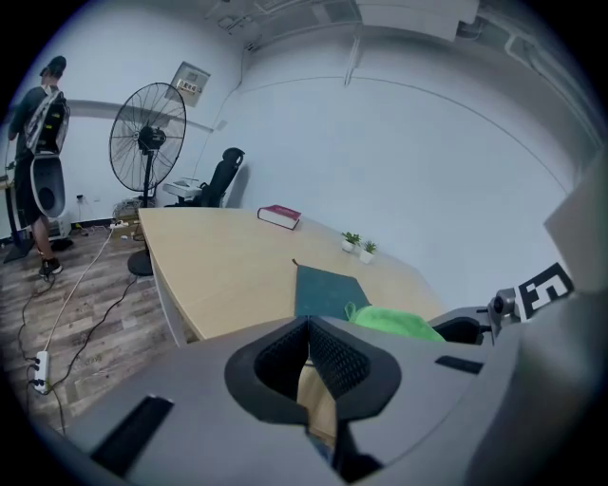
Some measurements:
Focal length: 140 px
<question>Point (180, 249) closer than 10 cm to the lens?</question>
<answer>no</answer>
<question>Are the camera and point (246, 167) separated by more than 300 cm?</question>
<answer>no</answer>
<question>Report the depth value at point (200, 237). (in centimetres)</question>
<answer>30.6</answer>
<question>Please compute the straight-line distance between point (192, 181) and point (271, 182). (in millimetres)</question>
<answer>1383</answer>
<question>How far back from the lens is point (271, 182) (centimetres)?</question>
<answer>133.2</answer>
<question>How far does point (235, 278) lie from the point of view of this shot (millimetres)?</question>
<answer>232</answer>
